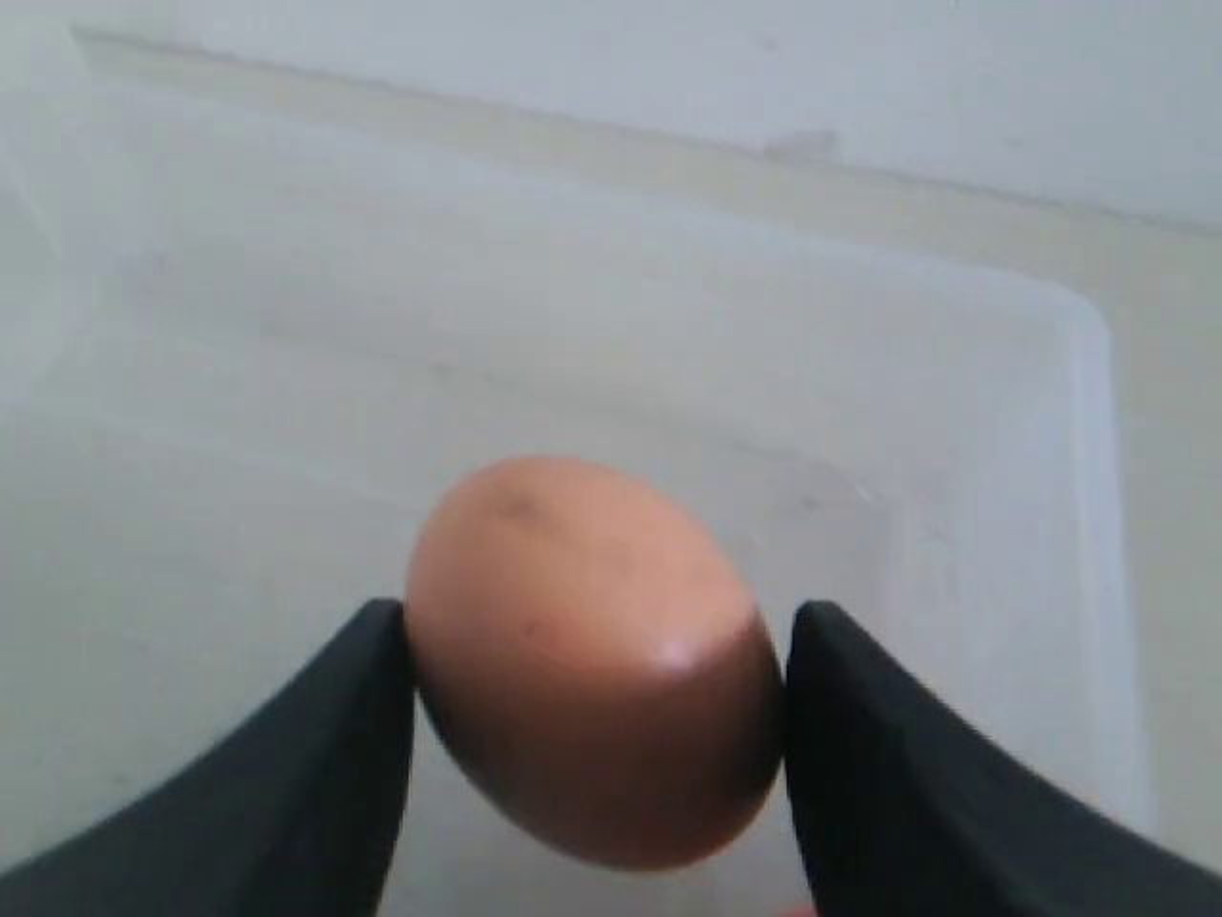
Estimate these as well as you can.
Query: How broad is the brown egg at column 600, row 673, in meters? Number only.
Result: 0.038
